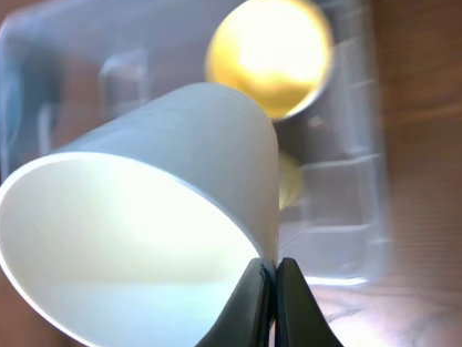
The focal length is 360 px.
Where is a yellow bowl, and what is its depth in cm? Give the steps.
Position in the image: (270, 47)
Endpoints: (224, 19), (326, 80)
Apparent size = sqrt((326 - 224)**2 + (80 - 19)**2) = 119 px
Physical size ~ 11.7 cm
Depth = focal length * physical size / apparent size = 360 * 11.7 / 119 = 35.4 cm
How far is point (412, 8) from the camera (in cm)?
35.6
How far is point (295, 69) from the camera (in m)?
0.353
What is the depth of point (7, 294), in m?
0.582
